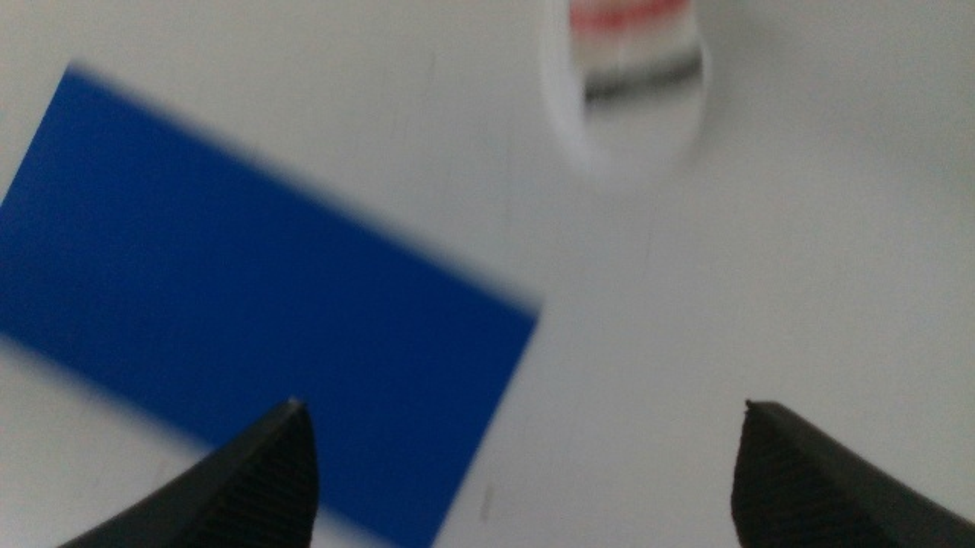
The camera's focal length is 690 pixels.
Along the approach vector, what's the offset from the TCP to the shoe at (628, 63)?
5.1 inches
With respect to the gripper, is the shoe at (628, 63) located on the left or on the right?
right
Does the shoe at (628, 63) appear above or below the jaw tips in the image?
above
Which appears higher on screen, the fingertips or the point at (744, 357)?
the point at (744, 357)
